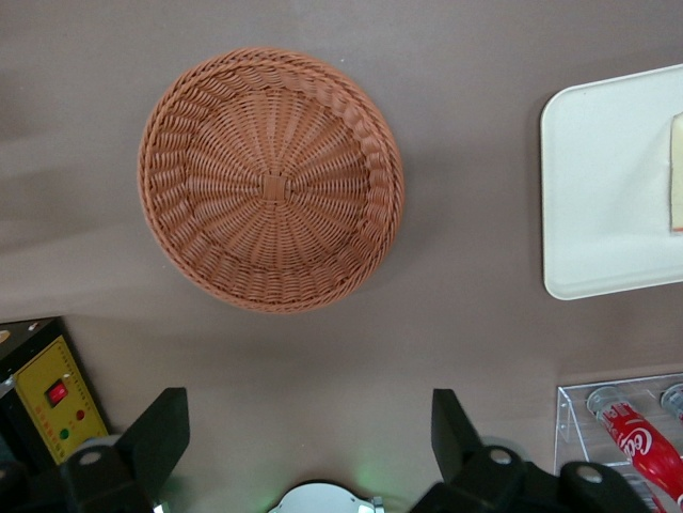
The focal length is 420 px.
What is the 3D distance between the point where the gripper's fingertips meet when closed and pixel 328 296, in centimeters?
33.5

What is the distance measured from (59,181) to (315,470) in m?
0.570

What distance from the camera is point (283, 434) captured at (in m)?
0.658

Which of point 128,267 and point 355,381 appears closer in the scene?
point 128,267

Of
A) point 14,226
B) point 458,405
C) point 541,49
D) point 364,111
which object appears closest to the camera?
point 458,405

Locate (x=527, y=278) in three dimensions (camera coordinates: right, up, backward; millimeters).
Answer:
(243, -22, -547)

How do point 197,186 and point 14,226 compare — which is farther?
point 14,226

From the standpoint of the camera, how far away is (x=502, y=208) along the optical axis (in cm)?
51.1

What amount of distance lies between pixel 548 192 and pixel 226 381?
512 mm

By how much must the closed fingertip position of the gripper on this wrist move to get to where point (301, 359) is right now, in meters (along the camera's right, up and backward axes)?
(-0.050, -0.089, -0.439)

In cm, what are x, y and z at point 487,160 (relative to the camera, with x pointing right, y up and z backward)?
(16.9, 12.0, -48.9)

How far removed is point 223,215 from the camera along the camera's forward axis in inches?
19.95

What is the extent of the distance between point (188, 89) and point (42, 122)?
0.686 ft

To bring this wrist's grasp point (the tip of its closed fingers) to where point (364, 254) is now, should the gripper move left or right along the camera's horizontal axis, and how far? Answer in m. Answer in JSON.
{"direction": "right", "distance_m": 0.036}

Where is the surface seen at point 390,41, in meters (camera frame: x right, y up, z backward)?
(0.049, 0.237, -0.443)

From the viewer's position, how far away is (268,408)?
0.638 meters

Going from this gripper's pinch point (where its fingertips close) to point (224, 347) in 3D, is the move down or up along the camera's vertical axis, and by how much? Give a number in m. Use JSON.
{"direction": "down", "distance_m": 0.071}

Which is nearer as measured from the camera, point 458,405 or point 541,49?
point 458,405

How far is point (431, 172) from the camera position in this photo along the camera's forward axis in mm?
496

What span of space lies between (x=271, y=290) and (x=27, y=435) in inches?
13.60

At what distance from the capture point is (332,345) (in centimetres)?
59.2

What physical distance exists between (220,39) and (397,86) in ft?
0.653

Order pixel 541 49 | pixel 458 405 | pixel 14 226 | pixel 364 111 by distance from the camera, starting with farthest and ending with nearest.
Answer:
pixel 14 226 > pixel 541 49 > pixel 364 111 > pixel 458 405

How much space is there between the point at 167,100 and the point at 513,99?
37.4 cm

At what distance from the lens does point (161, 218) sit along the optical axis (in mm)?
473

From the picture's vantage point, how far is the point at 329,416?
64.1 cm

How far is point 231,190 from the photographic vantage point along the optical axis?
0.495 meters
